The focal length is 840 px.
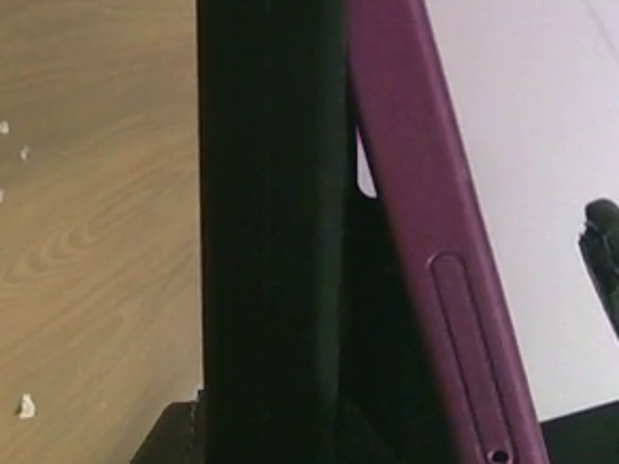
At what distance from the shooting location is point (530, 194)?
2.450 ft

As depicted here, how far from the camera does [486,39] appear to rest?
0.715m

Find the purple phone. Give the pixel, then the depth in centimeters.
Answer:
(435, 211), 9.6 centimeters

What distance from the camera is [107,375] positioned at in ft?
1.740

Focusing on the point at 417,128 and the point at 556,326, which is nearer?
the point at 417,128

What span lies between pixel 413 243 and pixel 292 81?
0.036 meters

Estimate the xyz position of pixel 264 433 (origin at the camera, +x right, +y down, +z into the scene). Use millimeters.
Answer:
(-4, 17, 73)

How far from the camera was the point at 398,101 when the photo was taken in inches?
3.62

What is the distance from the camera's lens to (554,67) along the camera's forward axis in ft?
2.333

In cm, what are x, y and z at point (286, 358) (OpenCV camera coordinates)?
(-0.2, 1.0, 7.1)

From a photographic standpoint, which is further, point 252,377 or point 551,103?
point 551,103

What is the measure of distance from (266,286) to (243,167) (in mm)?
10

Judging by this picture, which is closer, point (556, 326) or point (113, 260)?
point (113, 260)

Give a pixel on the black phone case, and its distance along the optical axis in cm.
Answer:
(264, 60), 6.5 cm

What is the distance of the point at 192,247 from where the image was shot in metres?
0.669

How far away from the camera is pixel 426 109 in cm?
9.3

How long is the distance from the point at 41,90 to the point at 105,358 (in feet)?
0.638

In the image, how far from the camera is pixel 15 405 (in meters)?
0.421

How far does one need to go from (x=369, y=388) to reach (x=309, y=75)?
52 mm
